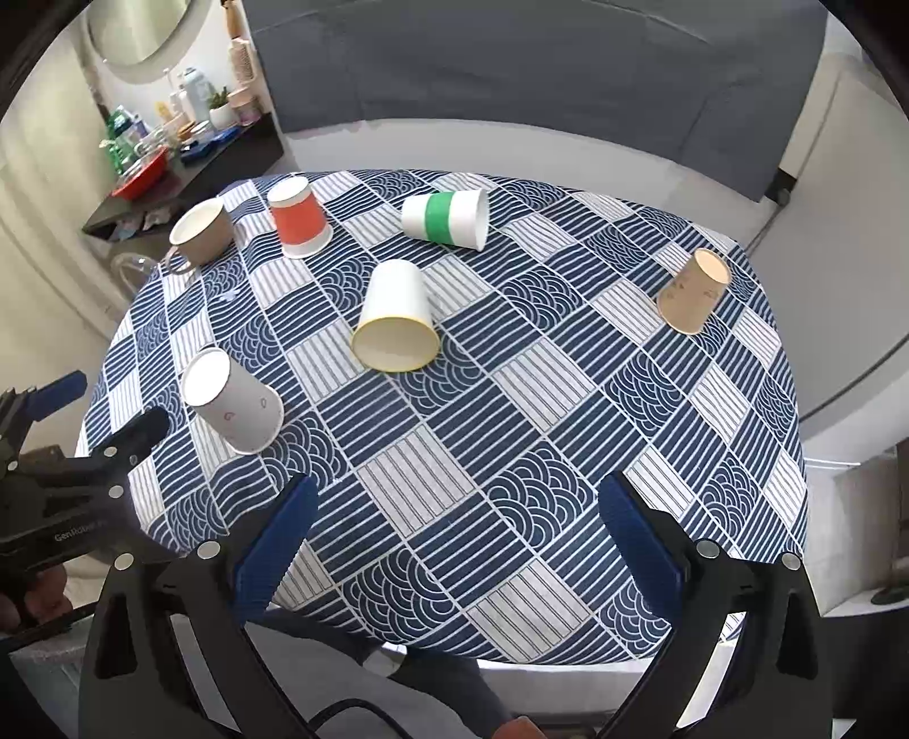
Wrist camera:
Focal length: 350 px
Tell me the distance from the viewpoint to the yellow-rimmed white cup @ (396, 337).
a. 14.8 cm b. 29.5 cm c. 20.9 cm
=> b.
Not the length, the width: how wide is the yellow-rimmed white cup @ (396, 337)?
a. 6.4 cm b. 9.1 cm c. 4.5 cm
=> a.
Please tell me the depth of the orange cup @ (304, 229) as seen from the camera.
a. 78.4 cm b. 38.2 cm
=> b.
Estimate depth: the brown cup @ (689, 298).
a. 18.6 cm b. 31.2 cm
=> b.
